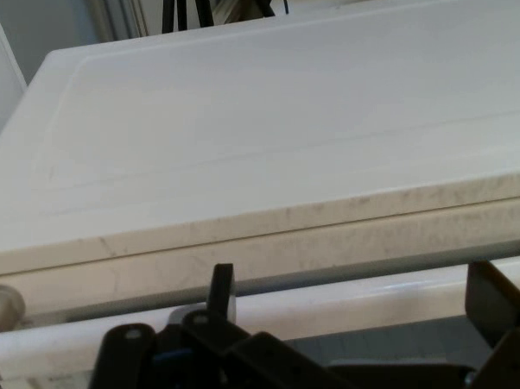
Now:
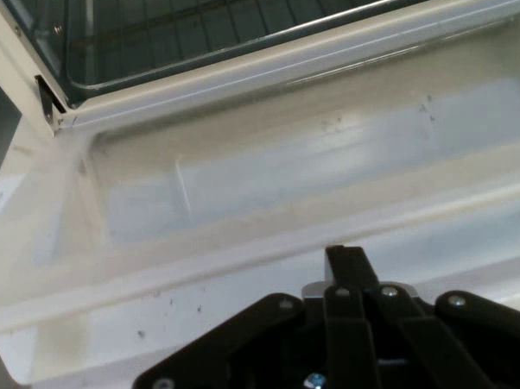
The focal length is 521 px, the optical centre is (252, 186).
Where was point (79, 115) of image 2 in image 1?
out of view
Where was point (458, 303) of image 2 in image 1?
on the gripper
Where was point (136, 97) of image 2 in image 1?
out of view
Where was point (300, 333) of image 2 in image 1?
moved
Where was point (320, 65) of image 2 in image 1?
out of view
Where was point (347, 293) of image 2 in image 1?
on the gripper
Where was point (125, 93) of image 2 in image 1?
out of view
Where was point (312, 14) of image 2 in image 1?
out of view
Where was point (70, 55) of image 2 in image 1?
out of view
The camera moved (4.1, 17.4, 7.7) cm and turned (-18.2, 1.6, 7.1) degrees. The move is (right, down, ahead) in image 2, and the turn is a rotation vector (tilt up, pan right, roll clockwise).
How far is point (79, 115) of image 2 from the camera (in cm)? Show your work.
Match in image 1: out of view, so can't triangulate
Depth by eye ≈ 41.0 cm
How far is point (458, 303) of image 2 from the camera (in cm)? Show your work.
Match in image 1: it moves with the camera, so can't triangulate
Depth by eye ≈ 13.4 cm
